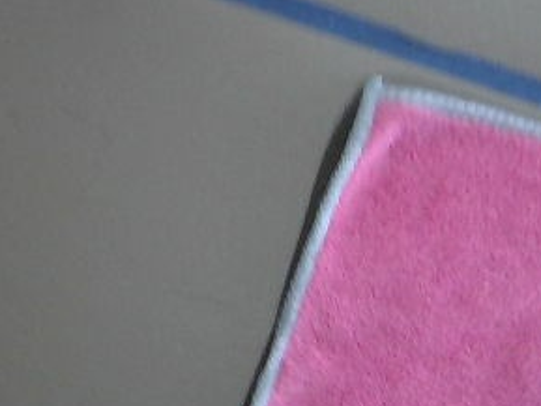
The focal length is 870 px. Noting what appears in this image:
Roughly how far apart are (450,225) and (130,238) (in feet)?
0.392

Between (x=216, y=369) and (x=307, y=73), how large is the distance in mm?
118

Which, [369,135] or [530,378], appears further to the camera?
[530,378]

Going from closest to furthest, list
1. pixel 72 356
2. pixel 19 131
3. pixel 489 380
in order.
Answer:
pixel 19 131 → pixel 72 356 → pixel 489 380

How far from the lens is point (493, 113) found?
1.090 ft

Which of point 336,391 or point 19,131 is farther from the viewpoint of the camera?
point 336,391

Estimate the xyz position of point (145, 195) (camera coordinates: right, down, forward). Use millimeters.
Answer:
(-47, -3, 323)

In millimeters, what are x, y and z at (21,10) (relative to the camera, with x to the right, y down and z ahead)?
(-89, -69, 301)

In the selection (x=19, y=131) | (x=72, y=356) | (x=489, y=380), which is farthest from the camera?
(x=489, y=380)

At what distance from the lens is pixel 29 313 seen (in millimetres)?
325

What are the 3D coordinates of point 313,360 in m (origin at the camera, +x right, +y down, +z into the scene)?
(0.016, 0.059, 0.343)

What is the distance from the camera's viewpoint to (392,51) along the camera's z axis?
0.326 meters

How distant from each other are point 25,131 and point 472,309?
0.181 meters

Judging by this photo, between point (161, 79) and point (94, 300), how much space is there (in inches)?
3.44

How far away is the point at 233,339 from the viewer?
0.340 m

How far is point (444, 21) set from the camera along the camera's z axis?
0.327m

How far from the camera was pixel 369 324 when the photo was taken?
0.343 meters

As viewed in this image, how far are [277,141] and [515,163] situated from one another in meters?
0.088

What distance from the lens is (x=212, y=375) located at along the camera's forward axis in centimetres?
34.2

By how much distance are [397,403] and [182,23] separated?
16.7 cm

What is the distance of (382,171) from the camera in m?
0.330

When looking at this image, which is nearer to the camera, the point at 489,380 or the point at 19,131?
the point at 19,131

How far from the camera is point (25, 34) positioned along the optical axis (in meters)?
0.303
